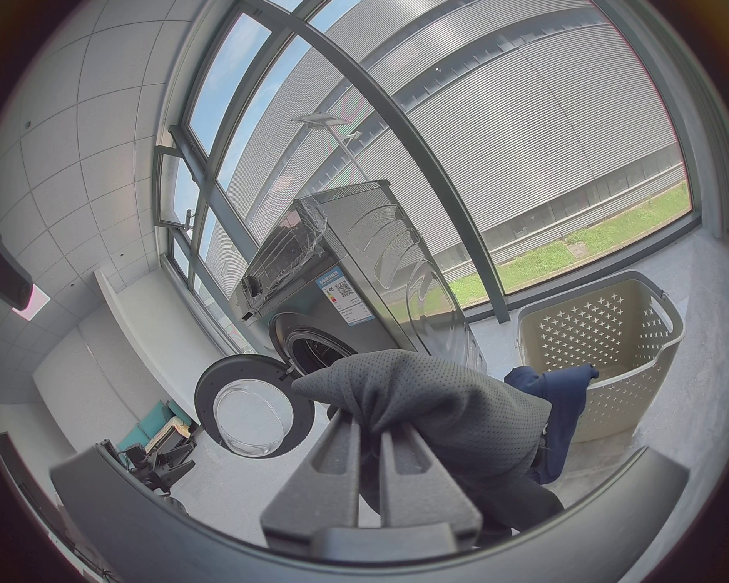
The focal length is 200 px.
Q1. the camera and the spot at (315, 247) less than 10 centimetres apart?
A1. no

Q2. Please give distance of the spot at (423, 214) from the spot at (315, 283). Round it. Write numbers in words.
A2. seventy-six centimetres

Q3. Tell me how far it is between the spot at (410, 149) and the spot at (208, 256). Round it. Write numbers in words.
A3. two hundred seventy-nine centimetres

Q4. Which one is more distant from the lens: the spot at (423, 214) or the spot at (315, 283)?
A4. the spot at (423, 214)

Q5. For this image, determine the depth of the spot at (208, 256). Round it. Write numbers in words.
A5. two hundred twenty-six centimetres

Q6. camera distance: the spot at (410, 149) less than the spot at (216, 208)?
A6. yes

